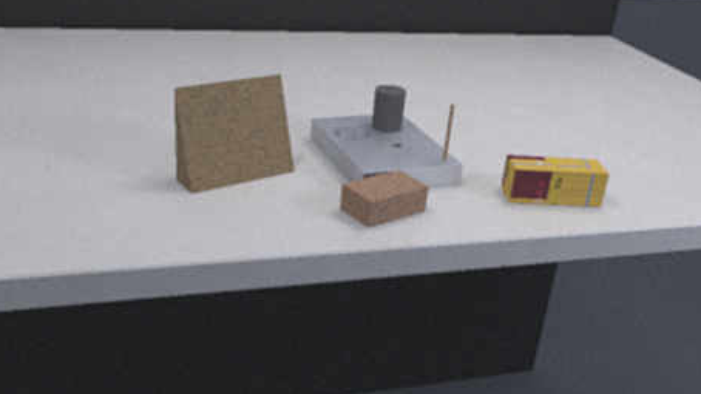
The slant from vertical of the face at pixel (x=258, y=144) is 19°.
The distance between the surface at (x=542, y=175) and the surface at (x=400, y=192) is 146 millimetres.
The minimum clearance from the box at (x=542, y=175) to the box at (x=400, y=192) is 89 millimetres.
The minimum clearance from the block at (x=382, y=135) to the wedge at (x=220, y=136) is 44 millimetres.
